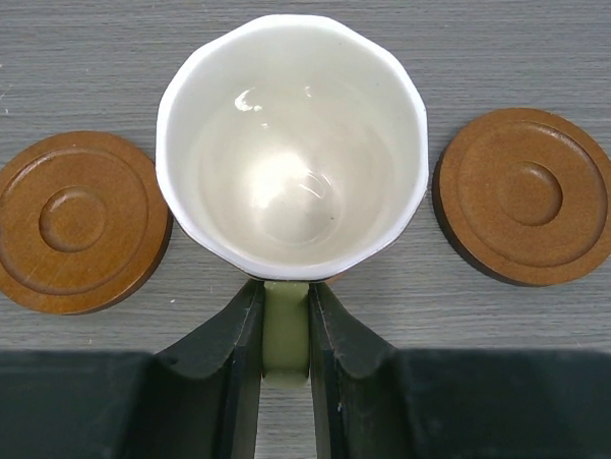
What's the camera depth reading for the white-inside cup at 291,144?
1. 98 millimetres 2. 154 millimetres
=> 2.
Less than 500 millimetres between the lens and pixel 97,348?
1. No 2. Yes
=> 2.
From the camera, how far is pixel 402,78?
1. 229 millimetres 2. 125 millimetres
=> 2.
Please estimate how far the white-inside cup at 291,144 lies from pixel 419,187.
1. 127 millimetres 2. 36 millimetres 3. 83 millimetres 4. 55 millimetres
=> 4.
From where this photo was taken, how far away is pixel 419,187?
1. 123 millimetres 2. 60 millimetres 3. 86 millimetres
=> 1.
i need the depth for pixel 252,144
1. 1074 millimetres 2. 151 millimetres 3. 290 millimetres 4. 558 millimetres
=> 2.
